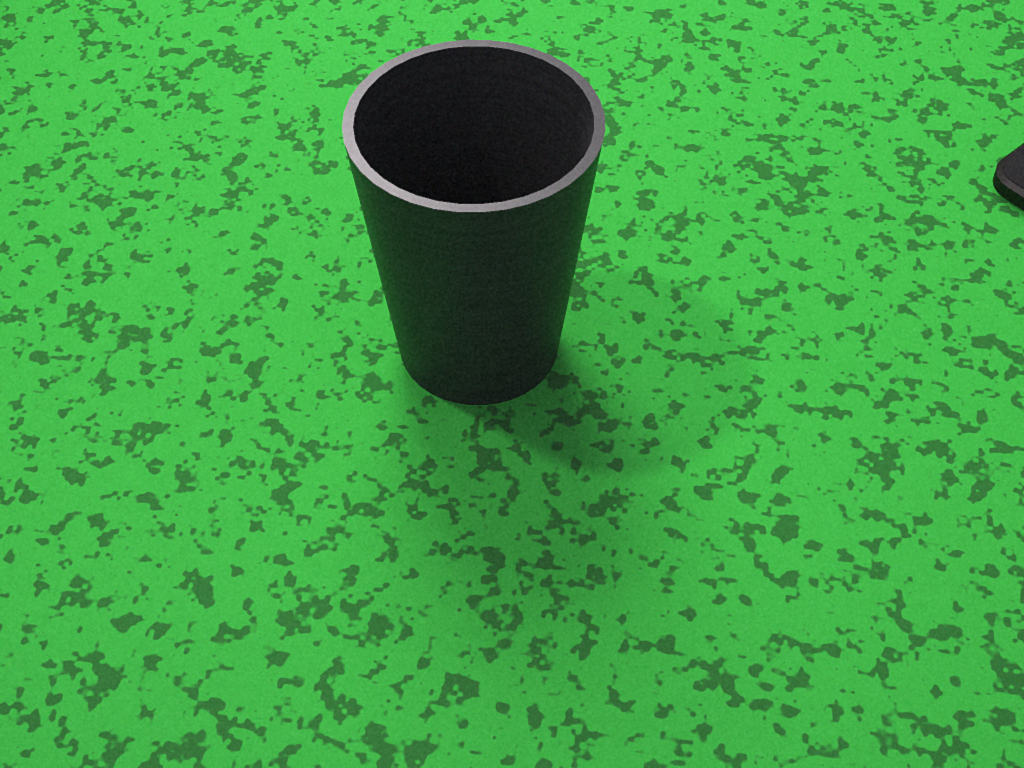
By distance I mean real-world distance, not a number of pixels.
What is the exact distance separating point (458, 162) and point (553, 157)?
3.1 cm

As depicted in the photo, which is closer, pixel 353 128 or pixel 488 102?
pixel 353 128

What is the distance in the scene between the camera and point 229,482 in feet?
1.482

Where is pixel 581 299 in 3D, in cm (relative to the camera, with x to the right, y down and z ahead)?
(2.2, -2.7, 49.9)

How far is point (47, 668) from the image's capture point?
0.412 metres

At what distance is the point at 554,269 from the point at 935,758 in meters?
0.163

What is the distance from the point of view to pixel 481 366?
453mm

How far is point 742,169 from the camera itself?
1.769 feet

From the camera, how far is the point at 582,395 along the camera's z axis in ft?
1.552

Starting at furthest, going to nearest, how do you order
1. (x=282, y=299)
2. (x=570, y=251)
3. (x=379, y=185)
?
(x=282, y=299)
(x=570, y=251)
(x=379, y=185)

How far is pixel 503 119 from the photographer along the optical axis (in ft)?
1.488

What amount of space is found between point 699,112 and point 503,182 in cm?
12.0

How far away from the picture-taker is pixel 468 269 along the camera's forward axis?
41.4cm

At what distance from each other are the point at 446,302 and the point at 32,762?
6.36 inches

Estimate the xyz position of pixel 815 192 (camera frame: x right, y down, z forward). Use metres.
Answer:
(0.104, -0.066, 0.532)

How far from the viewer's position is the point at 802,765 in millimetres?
394

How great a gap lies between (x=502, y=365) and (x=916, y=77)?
0.722 feet

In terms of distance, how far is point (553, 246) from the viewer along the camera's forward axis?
1.375 feet

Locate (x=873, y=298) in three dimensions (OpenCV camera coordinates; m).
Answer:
(0.117, -0.028, 0.499)

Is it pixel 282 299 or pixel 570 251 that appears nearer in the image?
pixel 570 251

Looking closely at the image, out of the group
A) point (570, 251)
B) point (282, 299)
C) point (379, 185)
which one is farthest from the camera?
point (282, 299)

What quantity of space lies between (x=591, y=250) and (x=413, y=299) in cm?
9.8

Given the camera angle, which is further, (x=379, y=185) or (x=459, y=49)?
(x=459, y=49)
